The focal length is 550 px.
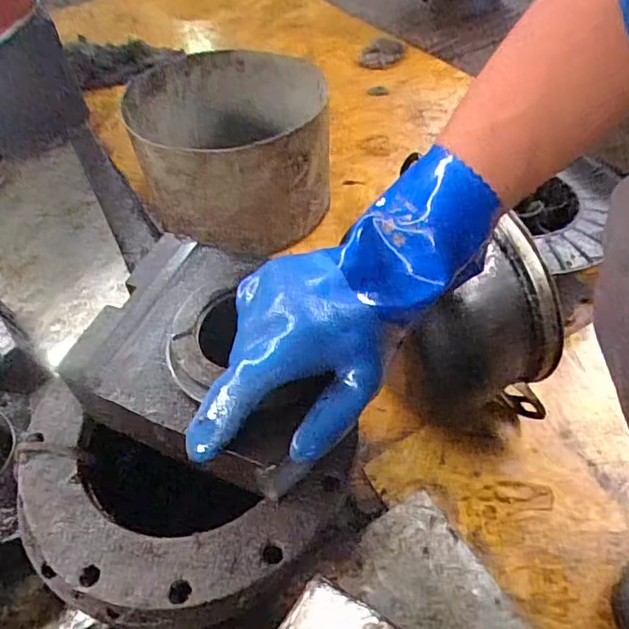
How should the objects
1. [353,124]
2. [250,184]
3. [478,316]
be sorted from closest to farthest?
[478,316], [250,184], [353,124]

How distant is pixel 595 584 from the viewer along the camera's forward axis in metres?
0.492

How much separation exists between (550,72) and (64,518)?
419 millimetres

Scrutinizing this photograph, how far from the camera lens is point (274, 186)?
0.732 m

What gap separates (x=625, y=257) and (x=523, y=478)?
371mm

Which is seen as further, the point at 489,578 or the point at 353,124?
the point at 353,124

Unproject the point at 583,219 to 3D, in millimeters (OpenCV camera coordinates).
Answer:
(322, -114, 658)

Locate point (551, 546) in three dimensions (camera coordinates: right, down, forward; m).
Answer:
(0.222, 0.217, 0.516)

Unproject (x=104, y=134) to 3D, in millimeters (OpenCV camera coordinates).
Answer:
(-407, -350, 1069)

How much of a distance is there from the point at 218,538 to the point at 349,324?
171 millimetres

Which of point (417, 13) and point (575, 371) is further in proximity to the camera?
point (417, 13)

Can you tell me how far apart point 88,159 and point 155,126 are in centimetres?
20.4

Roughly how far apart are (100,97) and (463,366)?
3.418 feet

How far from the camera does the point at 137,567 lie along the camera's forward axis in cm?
36.1

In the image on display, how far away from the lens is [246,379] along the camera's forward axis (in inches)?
12.88

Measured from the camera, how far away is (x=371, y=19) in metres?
1.405

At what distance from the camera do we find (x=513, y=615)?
0.481 m

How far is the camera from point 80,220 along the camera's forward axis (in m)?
0.849

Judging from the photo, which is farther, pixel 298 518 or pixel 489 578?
pixel 489 578

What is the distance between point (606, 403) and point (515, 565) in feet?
0.700

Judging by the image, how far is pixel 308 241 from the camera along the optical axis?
82.5 centimetres

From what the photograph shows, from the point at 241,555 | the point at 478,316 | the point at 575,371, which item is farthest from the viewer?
the point at 575,371

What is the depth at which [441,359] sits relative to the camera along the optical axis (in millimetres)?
477
